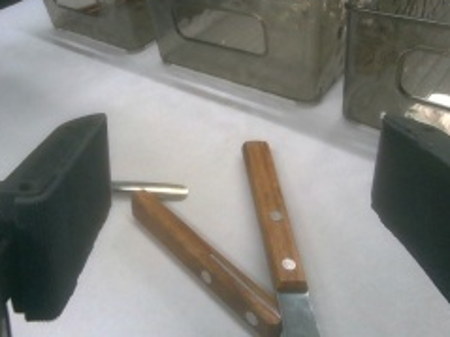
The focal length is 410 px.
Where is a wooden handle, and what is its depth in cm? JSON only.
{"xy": [253, 304], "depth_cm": 16.2}
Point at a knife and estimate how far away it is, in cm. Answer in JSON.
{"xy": [283, 258], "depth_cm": 17.3}
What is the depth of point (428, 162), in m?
0.081
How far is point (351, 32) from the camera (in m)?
0.225
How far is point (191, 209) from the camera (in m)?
0.224
